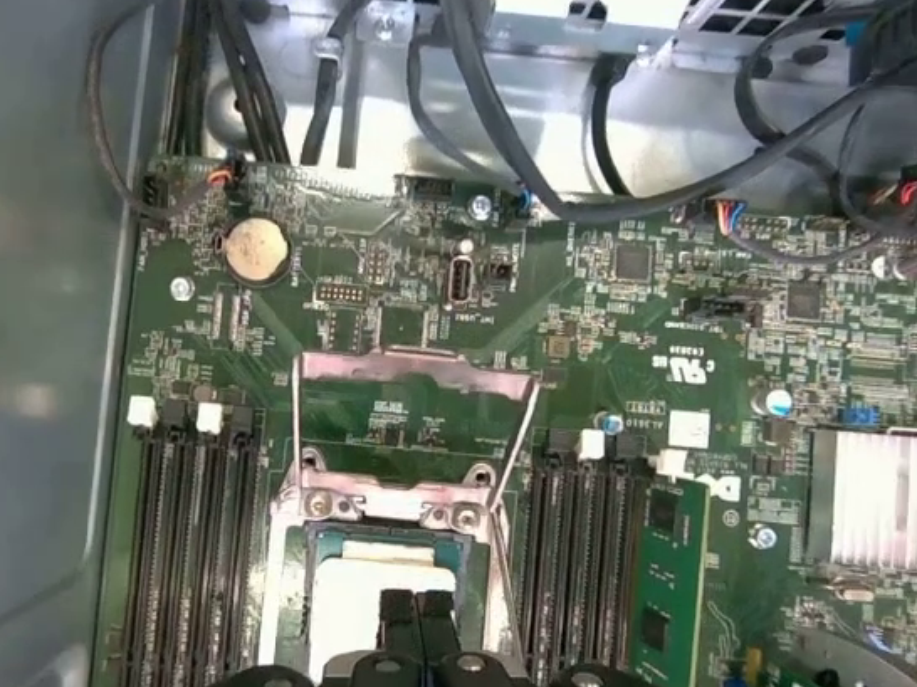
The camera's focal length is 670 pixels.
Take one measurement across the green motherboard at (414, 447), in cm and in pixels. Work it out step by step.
True size: about 22.5 cm
Endpoints: (116, 447), (812, 447)
Size in the image = 812 - 116 = 696 px
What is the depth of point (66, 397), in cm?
18.3
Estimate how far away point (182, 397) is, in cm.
21.5
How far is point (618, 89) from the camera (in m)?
0.23
